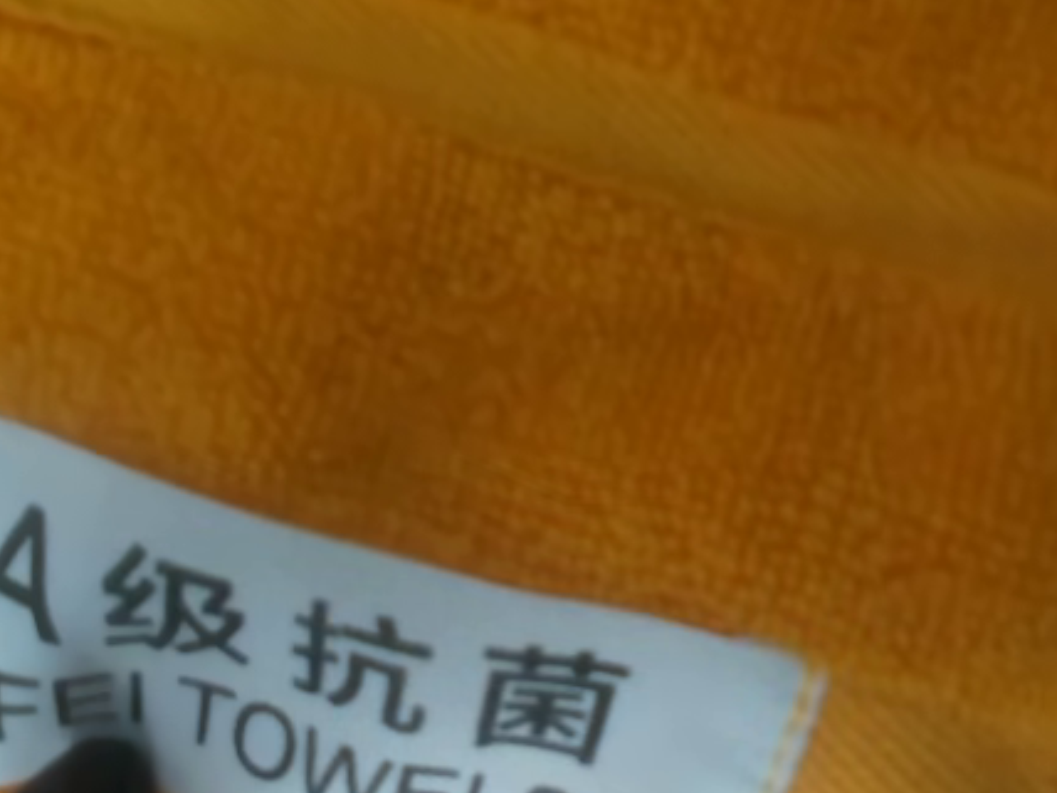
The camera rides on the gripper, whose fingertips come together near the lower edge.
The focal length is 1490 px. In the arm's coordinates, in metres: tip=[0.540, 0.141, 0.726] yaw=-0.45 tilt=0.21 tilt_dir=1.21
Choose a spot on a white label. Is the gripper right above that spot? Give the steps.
White label: at (277, 715)
Going straight down, the gripper lands at: (625, 788)
Offset right in the picture: about -0.024 m
Offset up in the picture: about 0.015 m
Picture right, in the arm's axes = (cos(yaw), sin(yaw)) = (cos(-0.45), sin(-0.45)) = (0.900, -0.435)
Picture up, in the arm's axes = (-sin(yaw), cos(yaw)) = (0.435, 0.900)
Move = offset right * picture right + offset up * picture up = -0.024 * (0.900, -0.435) + 0.015 * (0.435, 0.900) = (-0.015, 0.024) m
Target = tip + move = (0.540, 0.141) + (-0.015, 0.024) = (0.525, 0.165) m
Distance to move = sqrt((-0.015)^2 + 0.024^2) = 0.028 m
Lined up (within 0.02 m)? 0.028 >= 0.02, so no
